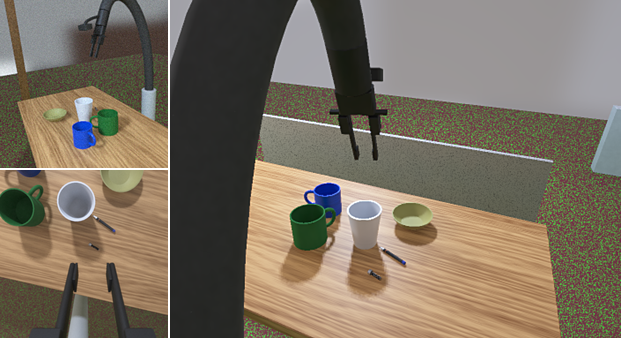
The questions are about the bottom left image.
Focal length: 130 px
| the pen at (104, 223) z-depth | 41 cm. |
| depth reading for the bolt at (93, 246) | 42 cm. |
| line length the bowl at (121, 179) to the mug at (21, 207) | 31 cm. |
| the bowl at (121, 179) z-depth | 39 cm. |
| the surface at (60, 292) depth (from camera) | 119 cm. |
| depth reading for the cup at (76, 201) | 40 cm. |
| distance camera to the mug at (21, 207) | 41 cm. |
